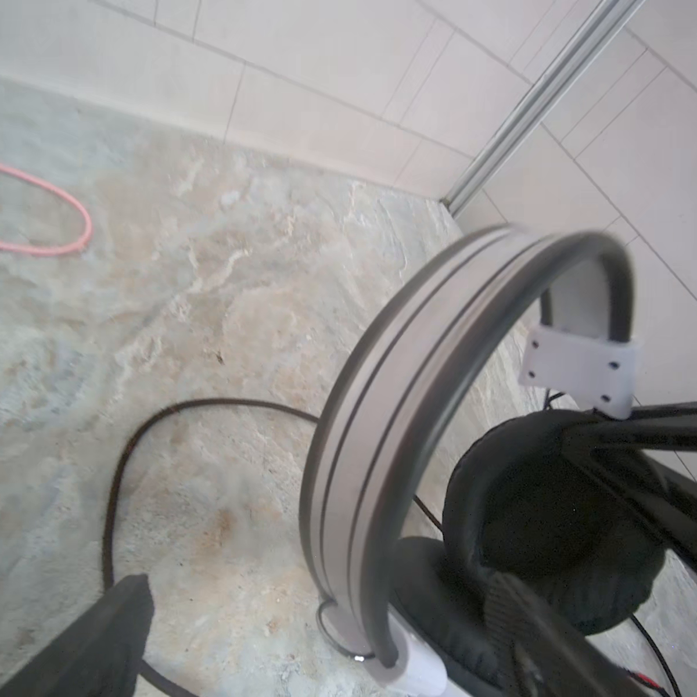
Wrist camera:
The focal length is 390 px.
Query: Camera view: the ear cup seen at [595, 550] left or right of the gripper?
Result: right
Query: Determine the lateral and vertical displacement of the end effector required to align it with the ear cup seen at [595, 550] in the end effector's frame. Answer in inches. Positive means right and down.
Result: (5.4, 2.8)
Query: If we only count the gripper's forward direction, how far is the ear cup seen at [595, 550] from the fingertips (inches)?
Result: 2.8
